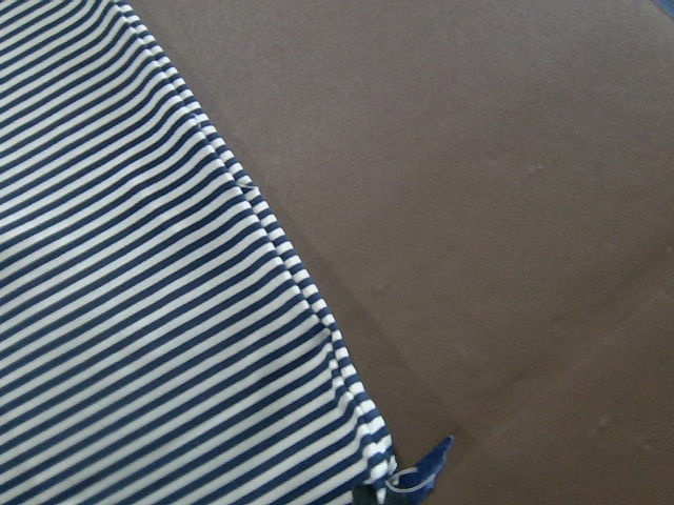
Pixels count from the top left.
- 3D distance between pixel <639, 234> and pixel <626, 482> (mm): 85
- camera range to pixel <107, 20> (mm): 210
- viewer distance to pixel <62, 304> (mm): 183
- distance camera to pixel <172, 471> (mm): 164
